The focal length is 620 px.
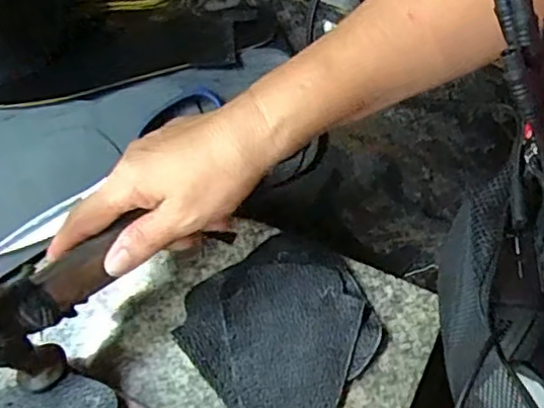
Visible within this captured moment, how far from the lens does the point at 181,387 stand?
40.9cm

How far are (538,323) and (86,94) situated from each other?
0.36 metres

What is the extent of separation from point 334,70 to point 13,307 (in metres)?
0.21

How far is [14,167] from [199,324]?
177mm

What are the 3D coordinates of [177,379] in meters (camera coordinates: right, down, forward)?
(-0.058, 0.112, 0.412)

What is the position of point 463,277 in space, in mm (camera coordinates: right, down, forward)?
(113, 44, 352)

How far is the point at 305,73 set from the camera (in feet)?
1.13

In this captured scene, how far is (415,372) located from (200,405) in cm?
13.9

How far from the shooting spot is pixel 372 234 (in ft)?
1.49

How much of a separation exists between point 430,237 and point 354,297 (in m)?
0.08

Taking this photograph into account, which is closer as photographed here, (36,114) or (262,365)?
(262,365)

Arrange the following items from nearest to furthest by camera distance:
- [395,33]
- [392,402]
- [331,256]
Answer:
[395,33] → [392,402] → [331,256]

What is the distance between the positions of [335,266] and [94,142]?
0.655 feet

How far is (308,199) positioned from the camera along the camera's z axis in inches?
18.22

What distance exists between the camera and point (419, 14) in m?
0.33

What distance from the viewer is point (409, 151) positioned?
0.47 metres

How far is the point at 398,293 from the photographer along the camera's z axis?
41.7 cm

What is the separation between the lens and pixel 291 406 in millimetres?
391

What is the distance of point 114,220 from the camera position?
14.44 inches

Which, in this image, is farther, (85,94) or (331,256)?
(85,94)

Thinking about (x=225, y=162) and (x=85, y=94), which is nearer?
(x=225, y=162)

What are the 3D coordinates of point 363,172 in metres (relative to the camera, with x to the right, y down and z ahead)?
(0.071, -0.024, 0.468)

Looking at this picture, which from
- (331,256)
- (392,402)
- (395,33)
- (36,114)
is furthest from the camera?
(36,114)
